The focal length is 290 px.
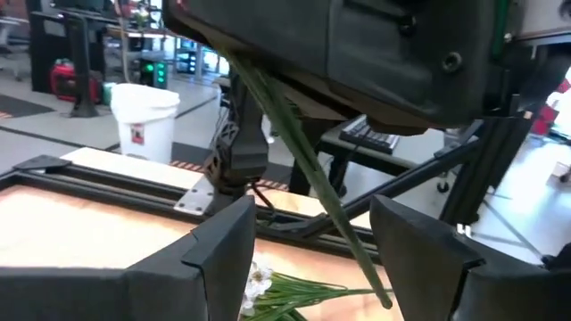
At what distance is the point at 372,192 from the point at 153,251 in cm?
33.7

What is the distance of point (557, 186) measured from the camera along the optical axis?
3.820 metres

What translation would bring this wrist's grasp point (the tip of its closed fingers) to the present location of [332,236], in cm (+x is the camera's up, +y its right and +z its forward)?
(-10.6, 6.5, 38.2)

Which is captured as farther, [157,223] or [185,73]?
[185,73]

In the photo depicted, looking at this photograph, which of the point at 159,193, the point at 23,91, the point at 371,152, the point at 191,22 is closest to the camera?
the point at 191,22

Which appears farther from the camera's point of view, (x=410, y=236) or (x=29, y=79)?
(x=29, y=79)

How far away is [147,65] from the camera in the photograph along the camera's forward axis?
4.335 meters

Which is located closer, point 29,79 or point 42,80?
point 42,80

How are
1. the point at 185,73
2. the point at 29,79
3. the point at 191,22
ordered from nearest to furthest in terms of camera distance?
the point at 191,22
the point at 29,79
the point at 185,73

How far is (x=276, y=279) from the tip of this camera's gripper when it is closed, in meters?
0.266

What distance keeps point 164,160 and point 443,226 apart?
2479 mm

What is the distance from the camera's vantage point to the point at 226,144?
0.418 m

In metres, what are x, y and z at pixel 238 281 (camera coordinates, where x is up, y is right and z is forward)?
(-0.034, -0.014, 0.083)

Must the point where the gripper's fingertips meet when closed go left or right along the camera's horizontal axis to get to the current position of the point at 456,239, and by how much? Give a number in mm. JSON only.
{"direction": "right", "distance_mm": 31}

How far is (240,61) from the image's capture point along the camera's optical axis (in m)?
0.078

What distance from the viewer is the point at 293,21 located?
67mm

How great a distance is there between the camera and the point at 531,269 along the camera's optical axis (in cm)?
5.7

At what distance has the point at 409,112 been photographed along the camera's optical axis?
81 mm

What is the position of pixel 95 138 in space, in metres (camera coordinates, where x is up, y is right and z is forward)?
(0.229, -1.785, 2.652)

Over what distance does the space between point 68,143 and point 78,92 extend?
90.4cm

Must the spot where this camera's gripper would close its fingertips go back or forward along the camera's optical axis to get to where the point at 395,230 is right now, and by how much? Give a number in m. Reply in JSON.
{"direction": "back", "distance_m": 0.022}

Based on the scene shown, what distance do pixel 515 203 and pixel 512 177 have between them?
0.908 metres

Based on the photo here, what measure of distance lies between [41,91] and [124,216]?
417.6 cm

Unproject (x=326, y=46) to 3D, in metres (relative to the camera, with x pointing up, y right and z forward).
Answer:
(0.029, 0.010, 0.071)

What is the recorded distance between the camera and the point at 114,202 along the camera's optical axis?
488mm

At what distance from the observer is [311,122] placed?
876 mm

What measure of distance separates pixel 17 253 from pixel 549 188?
498.6 cm
